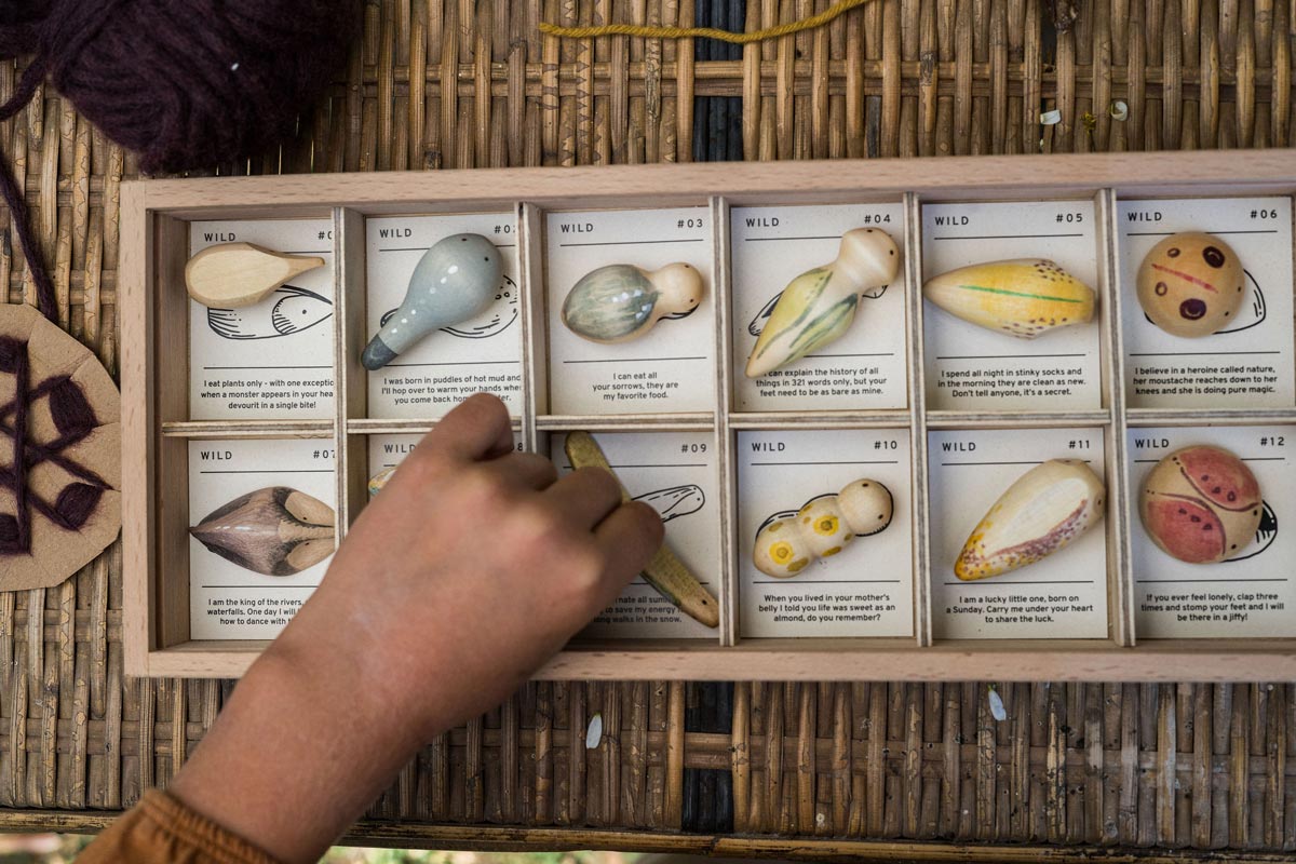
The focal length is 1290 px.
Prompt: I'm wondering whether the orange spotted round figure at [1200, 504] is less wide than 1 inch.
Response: No

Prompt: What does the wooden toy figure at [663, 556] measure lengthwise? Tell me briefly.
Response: About 3.2 inches, I think.

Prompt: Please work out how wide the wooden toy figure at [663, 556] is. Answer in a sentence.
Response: It's about 0.4 inches across.

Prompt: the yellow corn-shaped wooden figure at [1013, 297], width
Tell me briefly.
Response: Around 1.0 inches, I'd say.

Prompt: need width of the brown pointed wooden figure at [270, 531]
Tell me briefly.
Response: Roughly 1.2 inches.

